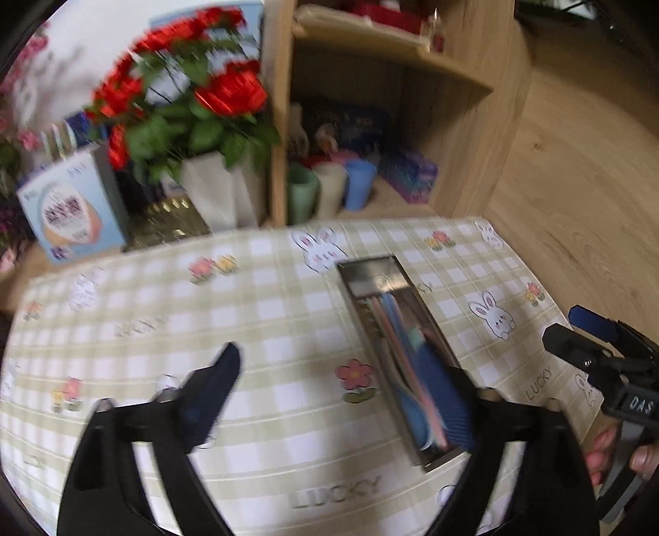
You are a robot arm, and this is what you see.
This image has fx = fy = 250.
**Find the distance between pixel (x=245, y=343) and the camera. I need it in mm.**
Approximately 295 mm

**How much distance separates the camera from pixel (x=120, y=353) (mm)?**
Approximately 249 mm

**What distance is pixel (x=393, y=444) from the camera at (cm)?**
Approximately 22 cm

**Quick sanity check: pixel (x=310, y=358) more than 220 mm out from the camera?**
Yep

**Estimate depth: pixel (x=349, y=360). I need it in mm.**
Approximately 294 mm

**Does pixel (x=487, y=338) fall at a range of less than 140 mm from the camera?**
Nope

